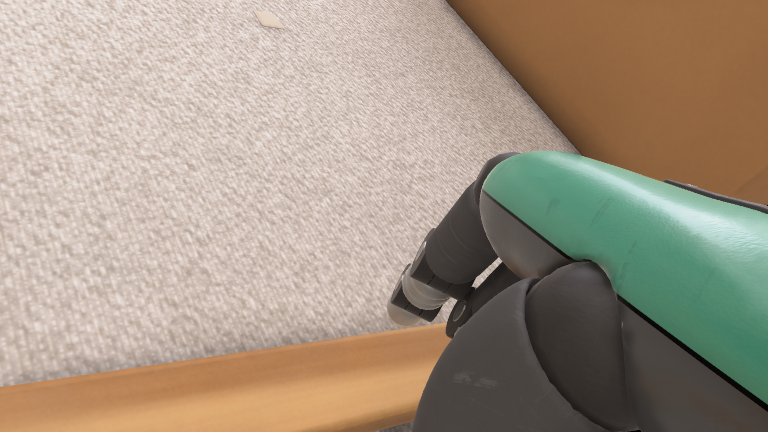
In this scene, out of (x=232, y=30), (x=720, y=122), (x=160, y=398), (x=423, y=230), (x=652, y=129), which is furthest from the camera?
(x=652, y=129)

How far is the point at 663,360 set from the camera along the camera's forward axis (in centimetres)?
7.6

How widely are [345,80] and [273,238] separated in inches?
9.51

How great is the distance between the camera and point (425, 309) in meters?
0.227

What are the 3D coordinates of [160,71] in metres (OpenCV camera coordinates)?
(-0.174, -0.112, 0.420)

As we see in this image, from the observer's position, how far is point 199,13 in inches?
19.67

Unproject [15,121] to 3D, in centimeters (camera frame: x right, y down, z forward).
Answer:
(-22.3, -5.7, 32.6)

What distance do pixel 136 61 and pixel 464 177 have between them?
307 mm

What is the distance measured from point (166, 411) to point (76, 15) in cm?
33.2

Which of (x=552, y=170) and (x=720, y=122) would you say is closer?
(x=552, y=170)

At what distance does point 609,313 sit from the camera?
88 millimetres

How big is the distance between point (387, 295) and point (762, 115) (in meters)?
0.463

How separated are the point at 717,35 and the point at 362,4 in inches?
16.22

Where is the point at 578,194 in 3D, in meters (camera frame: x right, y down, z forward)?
(0.040, -0.004, 0.111)

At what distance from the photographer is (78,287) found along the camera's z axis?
0.916 ft

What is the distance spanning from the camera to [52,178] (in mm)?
313

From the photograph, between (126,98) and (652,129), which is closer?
(126,98)

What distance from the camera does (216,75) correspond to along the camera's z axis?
17.76 inches

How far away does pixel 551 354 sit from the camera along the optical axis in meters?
0.091

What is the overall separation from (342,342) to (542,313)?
220 mm

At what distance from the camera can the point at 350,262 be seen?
0.385 m

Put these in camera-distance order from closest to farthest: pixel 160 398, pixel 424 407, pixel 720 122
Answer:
1. pixel 424 407
2. pixel 160 398
3. pixel 720 122
